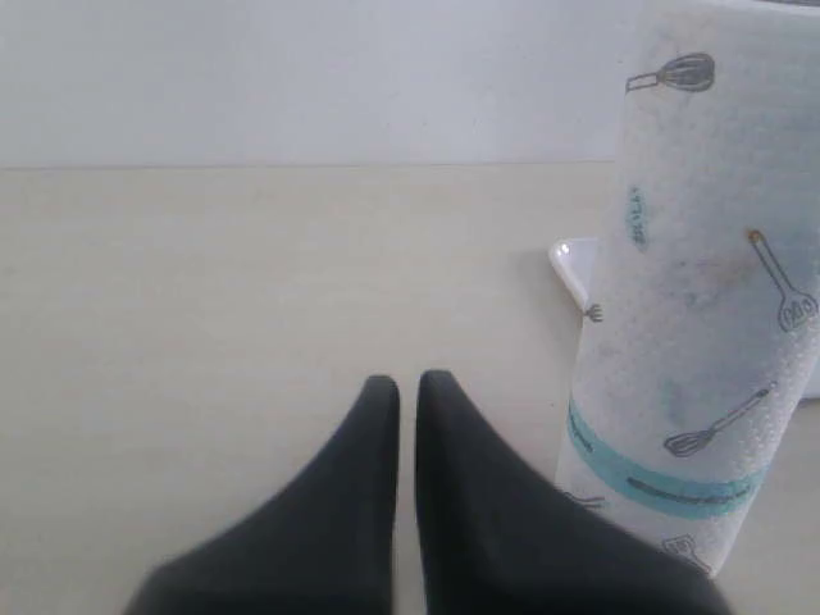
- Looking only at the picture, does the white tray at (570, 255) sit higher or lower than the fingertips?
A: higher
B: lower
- A
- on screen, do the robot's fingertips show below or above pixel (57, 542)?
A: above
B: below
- A
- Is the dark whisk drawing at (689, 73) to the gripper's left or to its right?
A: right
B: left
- A
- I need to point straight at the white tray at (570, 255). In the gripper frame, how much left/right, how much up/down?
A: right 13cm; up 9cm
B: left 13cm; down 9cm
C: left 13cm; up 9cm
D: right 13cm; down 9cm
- D
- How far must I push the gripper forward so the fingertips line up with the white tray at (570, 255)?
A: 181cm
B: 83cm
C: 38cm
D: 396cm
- C
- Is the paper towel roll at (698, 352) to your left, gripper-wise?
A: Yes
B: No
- B
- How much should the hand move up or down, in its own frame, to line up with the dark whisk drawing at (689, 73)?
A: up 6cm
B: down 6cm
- A
